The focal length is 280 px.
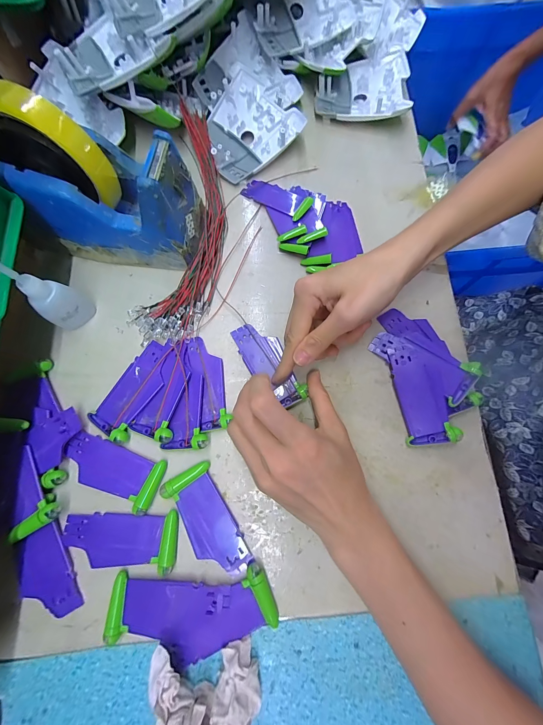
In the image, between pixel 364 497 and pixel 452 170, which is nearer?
pixel 364 497

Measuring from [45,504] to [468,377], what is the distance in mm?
368

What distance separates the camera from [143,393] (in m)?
0.25

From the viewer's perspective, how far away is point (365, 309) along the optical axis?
20.8cm

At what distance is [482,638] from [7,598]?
373 mm

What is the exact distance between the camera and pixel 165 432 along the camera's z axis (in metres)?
0.24

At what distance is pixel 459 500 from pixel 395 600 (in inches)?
4.16

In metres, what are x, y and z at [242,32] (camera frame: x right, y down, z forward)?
(-0.033, -0.376, 0.314)

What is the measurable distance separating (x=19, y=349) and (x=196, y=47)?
1.270ft

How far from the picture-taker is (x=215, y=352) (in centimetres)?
26.8

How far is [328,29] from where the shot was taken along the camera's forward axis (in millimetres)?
302

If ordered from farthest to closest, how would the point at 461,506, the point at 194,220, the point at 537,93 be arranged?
the point at 537,93 → the point at 194,220 → the point at 461,506

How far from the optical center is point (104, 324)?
0.896 ft

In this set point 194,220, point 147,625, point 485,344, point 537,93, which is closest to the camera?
point 147,625

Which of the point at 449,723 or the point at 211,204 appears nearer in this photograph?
the point at 449,723

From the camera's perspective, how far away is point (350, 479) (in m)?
0.20

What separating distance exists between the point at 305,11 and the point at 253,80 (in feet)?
0.32

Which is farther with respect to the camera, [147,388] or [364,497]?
[147,388]

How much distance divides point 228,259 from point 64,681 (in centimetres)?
37.2

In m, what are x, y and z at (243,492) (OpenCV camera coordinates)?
(-0.025, 0.112, 0.239)

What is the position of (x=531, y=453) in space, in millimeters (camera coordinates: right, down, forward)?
(265, 93, 282)

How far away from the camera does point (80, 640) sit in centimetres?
21.0

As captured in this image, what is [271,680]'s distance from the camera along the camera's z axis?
20.5 cm
